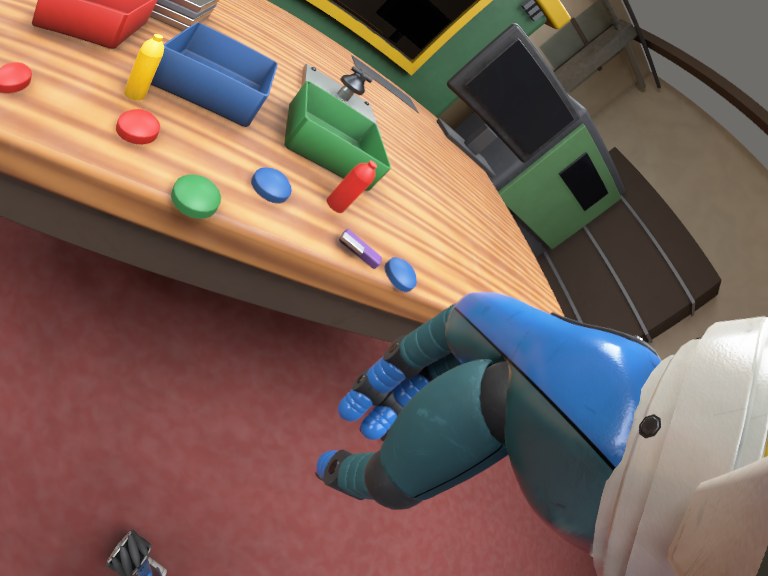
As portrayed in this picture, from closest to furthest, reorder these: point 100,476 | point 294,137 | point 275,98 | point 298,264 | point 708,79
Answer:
point 298,264
point 294,137
point 275,98
point 100,476
point 708,79

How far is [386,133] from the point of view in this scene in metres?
0.707

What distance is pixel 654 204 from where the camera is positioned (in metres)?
2.489

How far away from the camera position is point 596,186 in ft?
8.285

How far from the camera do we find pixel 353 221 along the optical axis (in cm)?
40.7

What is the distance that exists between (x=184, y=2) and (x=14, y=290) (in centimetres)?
87.4

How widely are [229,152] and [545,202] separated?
2.825m

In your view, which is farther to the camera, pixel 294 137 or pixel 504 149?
pixel 504 149

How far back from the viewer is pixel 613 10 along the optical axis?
7.349ft

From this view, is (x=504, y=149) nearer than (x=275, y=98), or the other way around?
(x=275, y=98)

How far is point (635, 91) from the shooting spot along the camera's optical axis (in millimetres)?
3204

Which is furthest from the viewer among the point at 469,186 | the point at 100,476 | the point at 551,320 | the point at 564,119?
the point at 564,119

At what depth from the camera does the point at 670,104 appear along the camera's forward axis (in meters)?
2.802

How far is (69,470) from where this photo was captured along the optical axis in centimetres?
49.7

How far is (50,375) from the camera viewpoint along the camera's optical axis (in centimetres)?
57.3

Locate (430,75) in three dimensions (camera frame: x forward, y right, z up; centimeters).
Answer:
(186.0, 28.7, 131.2)

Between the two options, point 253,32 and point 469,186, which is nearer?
point 253,32

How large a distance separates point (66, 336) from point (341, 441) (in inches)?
36.88

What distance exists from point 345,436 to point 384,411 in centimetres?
107.7

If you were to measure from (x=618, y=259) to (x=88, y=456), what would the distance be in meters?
3.637

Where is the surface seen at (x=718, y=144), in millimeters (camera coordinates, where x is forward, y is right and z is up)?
(2301, 3659, 1570)

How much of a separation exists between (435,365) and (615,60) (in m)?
4.887

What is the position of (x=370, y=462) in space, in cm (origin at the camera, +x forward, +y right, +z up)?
(10.3, -0.4, -5.7)
